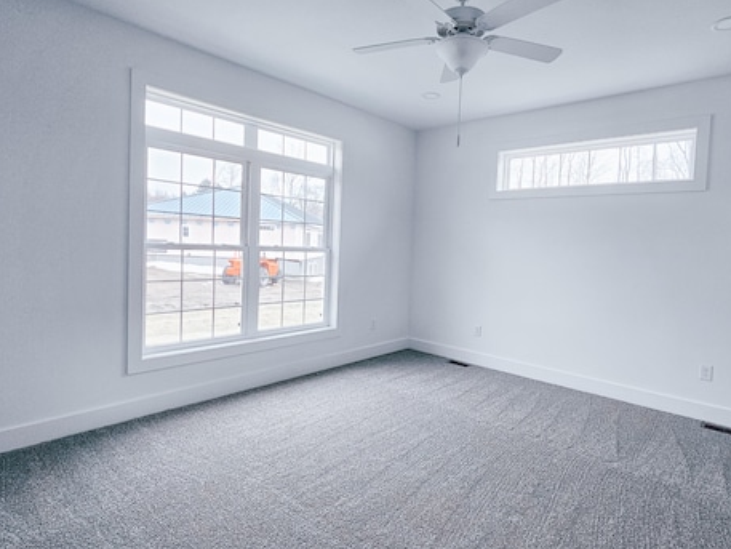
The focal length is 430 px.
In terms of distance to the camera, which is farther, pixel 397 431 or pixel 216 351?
pixel 216 351

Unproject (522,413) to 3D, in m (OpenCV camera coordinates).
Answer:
(1.24, 1.08, 3.26)

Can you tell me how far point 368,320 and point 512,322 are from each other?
1568 millimetres

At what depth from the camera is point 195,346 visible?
3.63 meters

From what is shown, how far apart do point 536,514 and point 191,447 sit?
6.72 ft

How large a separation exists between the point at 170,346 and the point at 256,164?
5.33ft

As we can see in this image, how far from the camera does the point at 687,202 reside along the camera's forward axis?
3115 mm

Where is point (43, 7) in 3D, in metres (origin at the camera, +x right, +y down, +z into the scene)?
(-1.83, -1.55, 2.71)

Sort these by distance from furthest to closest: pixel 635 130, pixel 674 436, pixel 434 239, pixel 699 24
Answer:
pixel 434 239, pixel 635 130, pixel 674 436, pixel 699 24

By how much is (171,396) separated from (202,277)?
2.98 ft

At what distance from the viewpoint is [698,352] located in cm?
311

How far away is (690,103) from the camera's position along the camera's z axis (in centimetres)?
308

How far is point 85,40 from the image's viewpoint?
9.39ft

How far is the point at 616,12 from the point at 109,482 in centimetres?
376

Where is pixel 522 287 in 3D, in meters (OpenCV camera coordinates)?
(1.61, 0.13, 4.19)

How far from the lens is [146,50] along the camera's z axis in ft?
10.2

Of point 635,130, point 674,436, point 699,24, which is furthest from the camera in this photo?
point 635,130

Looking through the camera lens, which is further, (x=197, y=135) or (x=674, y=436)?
(x=197, y=135)

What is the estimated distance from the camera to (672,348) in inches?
127

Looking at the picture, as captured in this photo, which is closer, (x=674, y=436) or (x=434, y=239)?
(x=674, y=436)

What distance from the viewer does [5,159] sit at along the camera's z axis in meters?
2.68

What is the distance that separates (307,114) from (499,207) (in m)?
2.10

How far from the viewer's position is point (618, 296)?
3.53 meters
